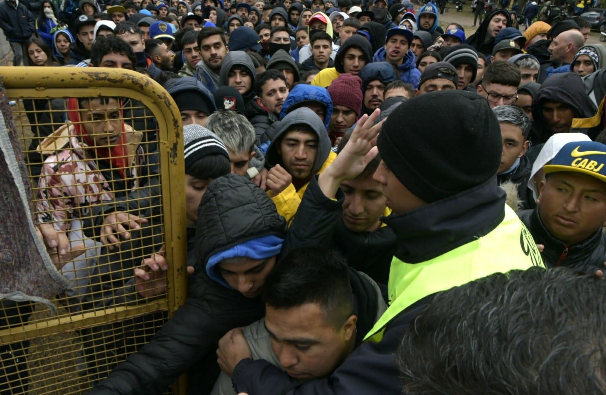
Q1. Depth check: is the black beanie at 441,144 in front of the hooded person at 293,163 from the camera's point of view? Return a boolean.
A1. True

Q2. Would you say the spot at pixel 262,227 is behind the spot at pixel 460,128, depth-wise, from the camera's view? Return a boolean.
A2. True

Q3. Based on this photo, what's the distance between the hooded person at 293,163 and the yellow high-visibility vest at 459,267? Measure in metres. Leave out the unit.
A3. 1.075

Q4. Which of the spot at pixel 571,310 or the yellow high-visibility vest is the shorter distance from the camera?
A4. spot at pixel 571,310

Q5. How far away from the viewer does the spot at pixel 464,143 sit? Measure in metres. Leave out the unit.
A5. 1.079

Q6. Now find how far the black beanie at 441,144 is from the spot at pixel 464,143. Measure in metres. Leave out the unit.
A6. 0.044

